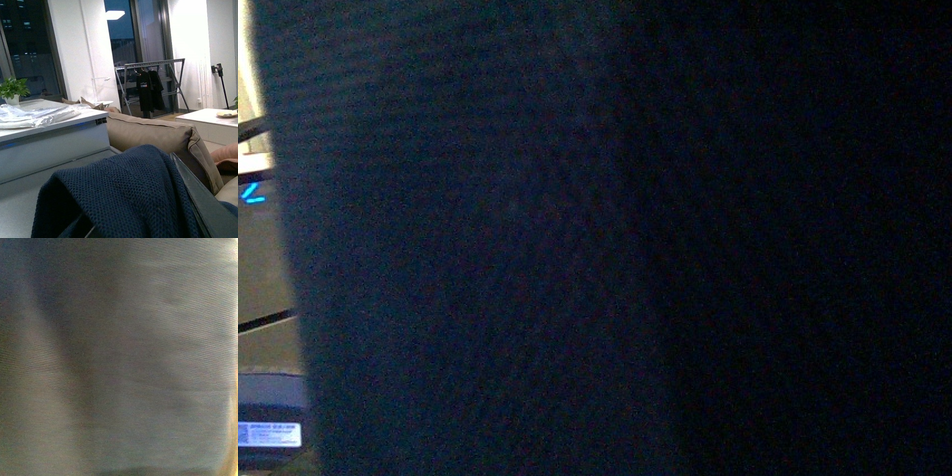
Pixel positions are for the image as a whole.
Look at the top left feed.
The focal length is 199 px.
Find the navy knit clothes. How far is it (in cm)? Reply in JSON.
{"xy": [122, 194], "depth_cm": 6.8}
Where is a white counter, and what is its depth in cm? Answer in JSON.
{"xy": [37, 134], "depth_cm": 58.1}
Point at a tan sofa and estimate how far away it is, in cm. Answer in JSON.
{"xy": [152, 134], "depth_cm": 73.6}
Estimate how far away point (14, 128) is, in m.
0.589
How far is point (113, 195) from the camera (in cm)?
6.6
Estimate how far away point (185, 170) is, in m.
0.082
